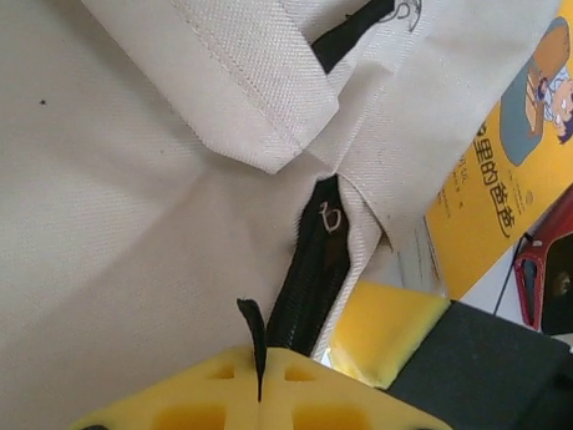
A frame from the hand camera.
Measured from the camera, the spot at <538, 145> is 12.5 in away.
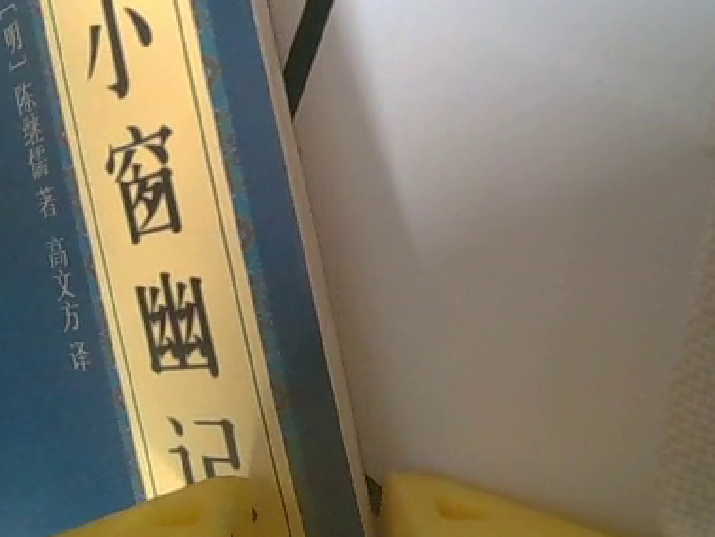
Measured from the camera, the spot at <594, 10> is 2.8 in away.
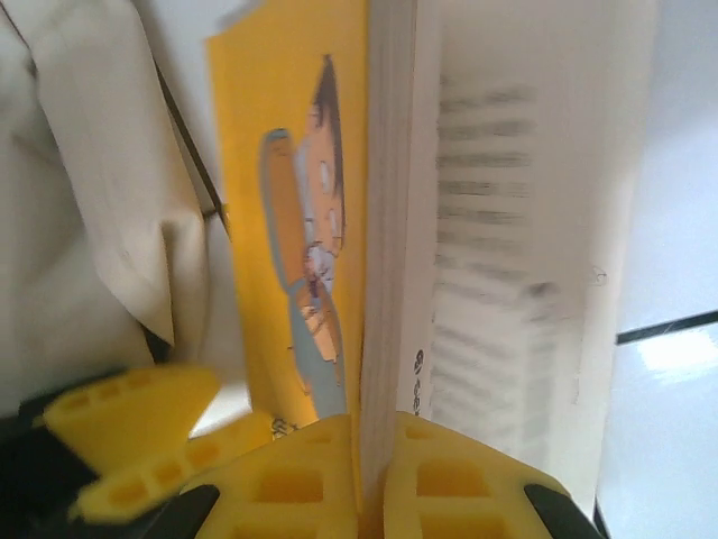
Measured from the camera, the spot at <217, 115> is 6.5 in away.
